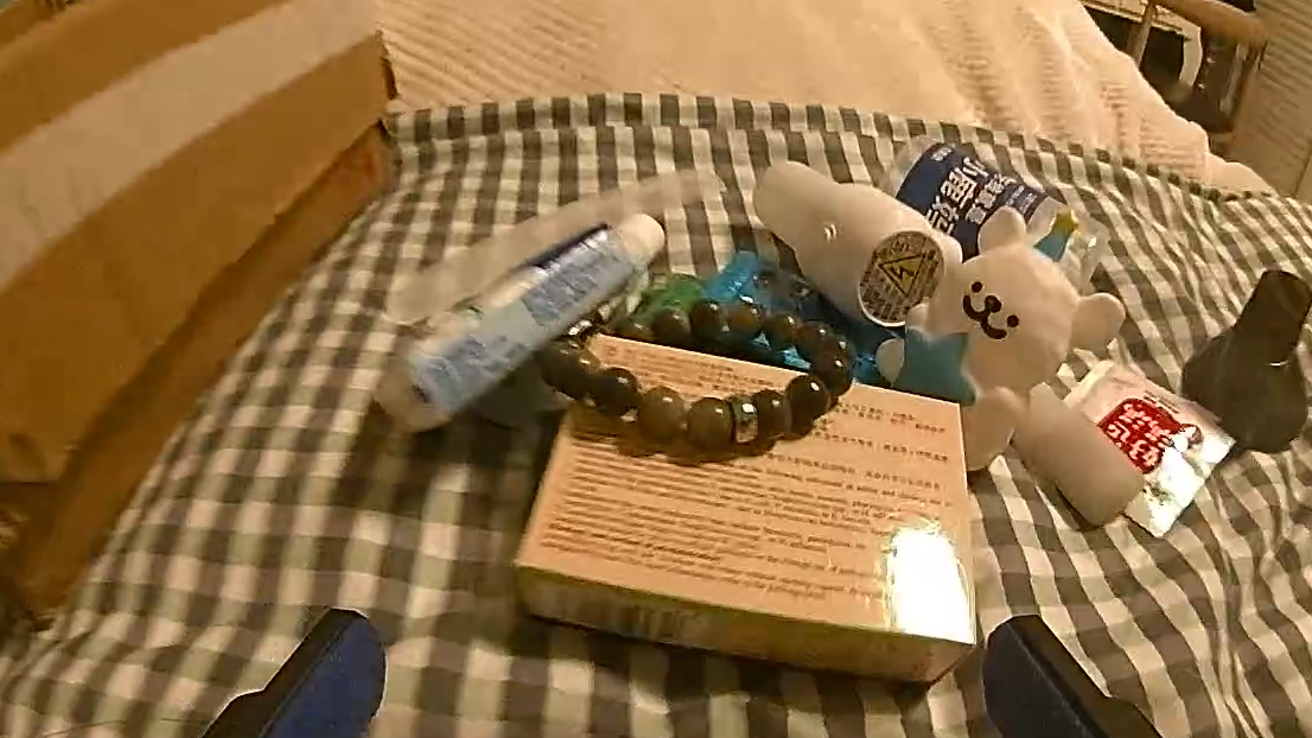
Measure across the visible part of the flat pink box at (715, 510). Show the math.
Actual size ≈ 10.0 cm
Edge pixels: (540, 486), (971, 546)
Apparent size = √((971 − 540)² + (546 − 486)²) = 435 px
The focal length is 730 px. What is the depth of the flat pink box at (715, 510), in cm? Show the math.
Depth = focal length × actual size ÷ apparent size = 730 × 10.0 ÷ 435 = 16.8 cm
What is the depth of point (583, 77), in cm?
37.0
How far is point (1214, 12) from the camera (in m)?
1.14
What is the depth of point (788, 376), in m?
0.19
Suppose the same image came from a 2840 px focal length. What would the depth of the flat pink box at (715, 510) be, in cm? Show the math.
Depth = focal length × actual size ÷ apparent size = 2840 × 10.0 ÷ 435 = 65.3 cm
